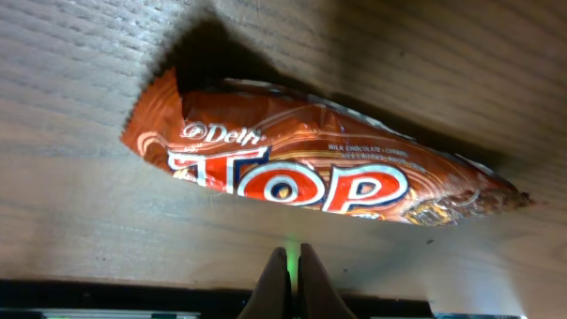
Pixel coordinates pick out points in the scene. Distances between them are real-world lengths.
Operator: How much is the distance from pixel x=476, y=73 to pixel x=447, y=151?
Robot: The vector from pixel x=476, y=73 to pixel x=447, y=151 has a length of 0.044 m.
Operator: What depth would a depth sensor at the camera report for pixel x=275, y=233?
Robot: From the lens, pixel x=275, y=233 is about 0.195 m away.
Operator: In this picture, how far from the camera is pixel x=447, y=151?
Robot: From the lens, pixel x=447, y=151 is about 0.135 m away.
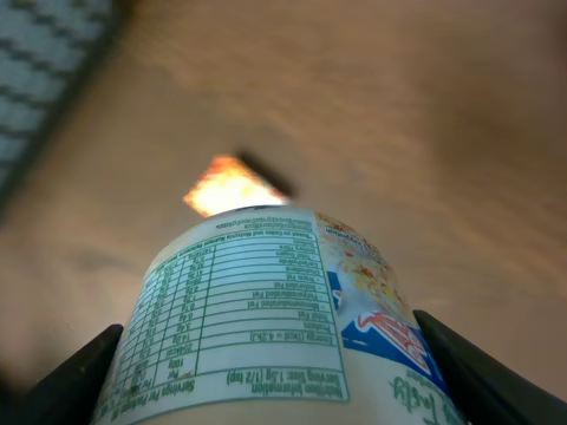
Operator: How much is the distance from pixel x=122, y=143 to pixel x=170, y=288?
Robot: The vector from pixel x=122, y=143 to pixel x=170, y=288 has a length of 0.361 m.
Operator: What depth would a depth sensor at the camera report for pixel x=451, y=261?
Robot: From the lens, pixel x=451, y=261 is about 0.328 m away.
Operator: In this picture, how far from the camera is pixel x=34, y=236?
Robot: From the lens, pixel x=34, y=236 is about 0.407 m away.
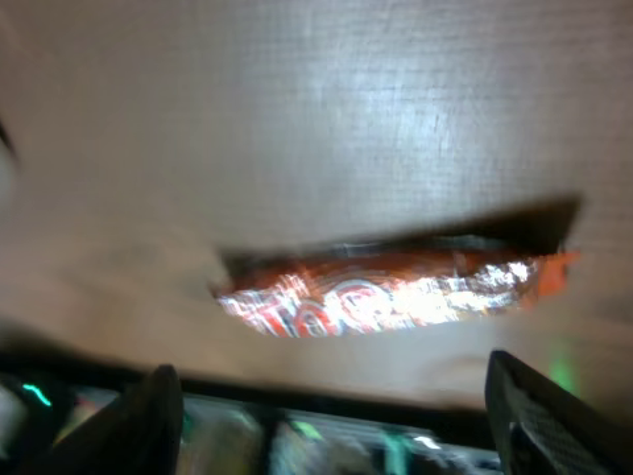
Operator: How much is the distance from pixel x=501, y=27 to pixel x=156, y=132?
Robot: The vector from pixel x=501, y=27 to pixel x=156, y=132 has a length of 0.131 m.
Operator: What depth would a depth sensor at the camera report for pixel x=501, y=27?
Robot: From the lens, pixel x=501, y=27 is about 0.115 m away.
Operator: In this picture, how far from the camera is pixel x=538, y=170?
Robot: From the lens, pixel x=538, y=170 is about 0.149 m away.
